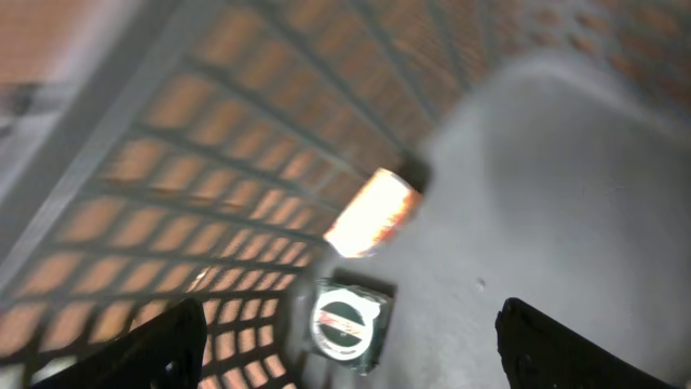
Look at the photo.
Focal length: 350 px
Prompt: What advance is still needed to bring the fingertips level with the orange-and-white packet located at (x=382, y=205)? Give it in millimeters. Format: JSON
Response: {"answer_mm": 169}

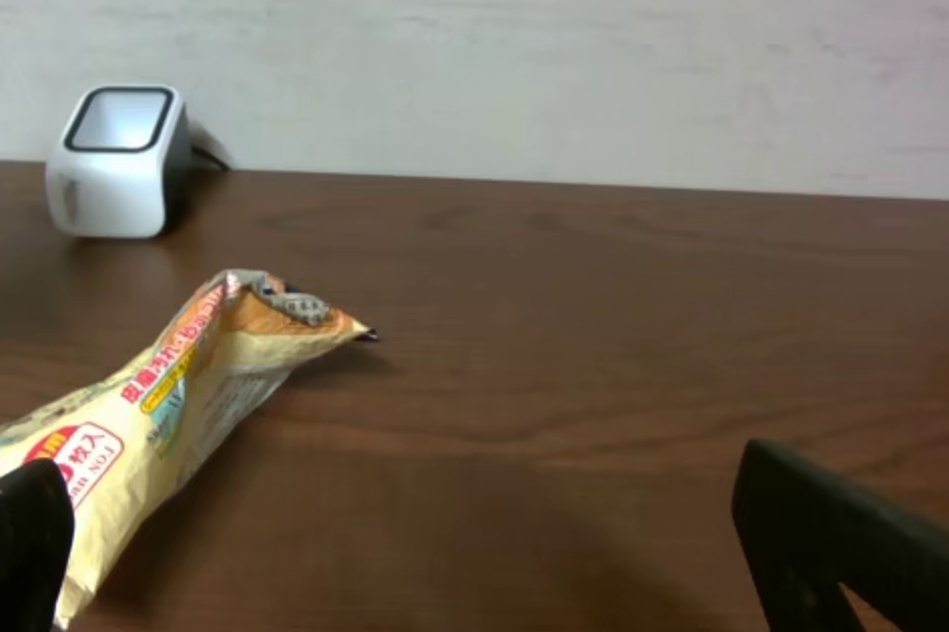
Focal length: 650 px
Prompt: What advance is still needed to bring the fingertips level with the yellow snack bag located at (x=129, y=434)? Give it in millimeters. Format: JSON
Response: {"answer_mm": 116}

